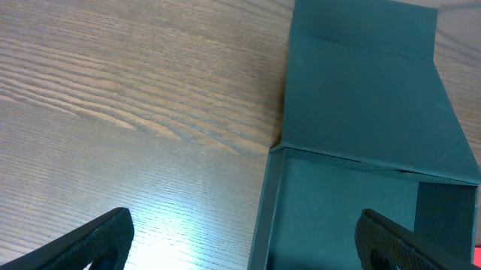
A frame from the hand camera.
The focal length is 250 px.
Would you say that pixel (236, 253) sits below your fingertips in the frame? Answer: yes
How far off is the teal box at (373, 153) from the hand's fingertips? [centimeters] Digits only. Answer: 19.5
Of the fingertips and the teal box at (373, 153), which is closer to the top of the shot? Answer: the teal box at (373, 153)
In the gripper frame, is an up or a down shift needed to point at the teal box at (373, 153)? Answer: down
